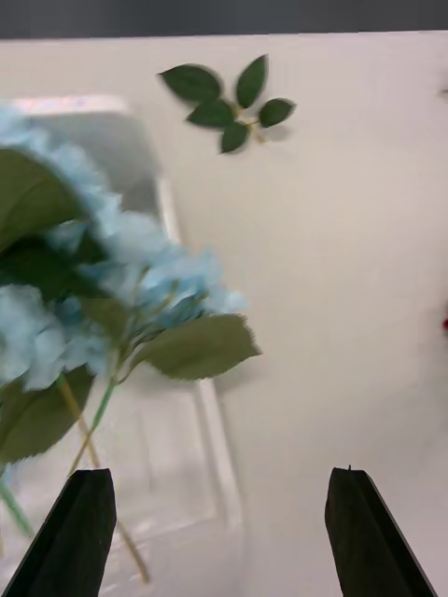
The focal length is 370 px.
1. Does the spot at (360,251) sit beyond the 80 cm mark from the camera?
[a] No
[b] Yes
[a] No
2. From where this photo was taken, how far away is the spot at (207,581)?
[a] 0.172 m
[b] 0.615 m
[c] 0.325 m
[c] 0.325 m
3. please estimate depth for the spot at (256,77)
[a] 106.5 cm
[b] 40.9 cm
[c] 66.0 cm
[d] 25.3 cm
[b] 40.9 cm
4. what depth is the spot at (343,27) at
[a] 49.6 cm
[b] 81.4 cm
[a] 49.6 cm
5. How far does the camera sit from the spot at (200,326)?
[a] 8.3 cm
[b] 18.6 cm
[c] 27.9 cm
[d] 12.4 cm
[c] 27.9 cm
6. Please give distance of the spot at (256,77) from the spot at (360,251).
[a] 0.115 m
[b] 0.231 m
[b] 0.231 m
